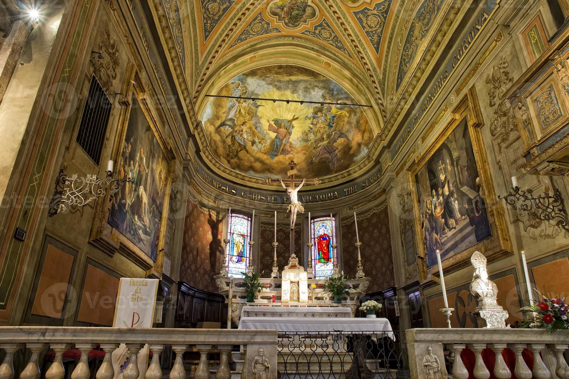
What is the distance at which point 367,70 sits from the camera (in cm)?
1504

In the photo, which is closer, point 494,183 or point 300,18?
point 494,183

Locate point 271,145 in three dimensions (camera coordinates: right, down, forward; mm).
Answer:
(-597, -2024, 17531)

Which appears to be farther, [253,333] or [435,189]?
[435,189]

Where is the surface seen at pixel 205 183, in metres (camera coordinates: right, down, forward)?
(-3.02, -0.23, 14.47)

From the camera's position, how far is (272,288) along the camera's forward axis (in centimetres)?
1180

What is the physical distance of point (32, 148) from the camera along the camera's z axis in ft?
15.7

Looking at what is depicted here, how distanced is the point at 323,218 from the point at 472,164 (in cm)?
872

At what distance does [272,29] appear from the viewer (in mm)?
15469

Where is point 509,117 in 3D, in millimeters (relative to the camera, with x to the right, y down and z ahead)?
(4335, -1383, 7328)

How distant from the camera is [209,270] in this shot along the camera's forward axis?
13953 mm

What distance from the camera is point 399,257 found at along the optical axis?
12.8 meters

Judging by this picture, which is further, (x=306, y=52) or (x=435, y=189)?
(x=306, y=52)

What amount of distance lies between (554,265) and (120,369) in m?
6.30

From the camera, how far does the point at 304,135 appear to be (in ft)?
57.8

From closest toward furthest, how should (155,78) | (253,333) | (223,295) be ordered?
1. (253,333)
2. (155,78)
3. (223,295)

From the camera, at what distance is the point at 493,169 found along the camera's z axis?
308 inches

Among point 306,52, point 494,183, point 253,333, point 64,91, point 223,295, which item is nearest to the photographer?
point 253,333

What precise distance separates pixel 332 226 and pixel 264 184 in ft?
11.4

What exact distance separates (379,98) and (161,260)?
10013mm

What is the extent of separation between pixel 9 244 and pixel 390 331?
572cm

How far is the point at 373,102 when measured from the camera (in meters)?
15.3

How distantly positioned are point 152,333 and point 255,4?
13124 millimetres
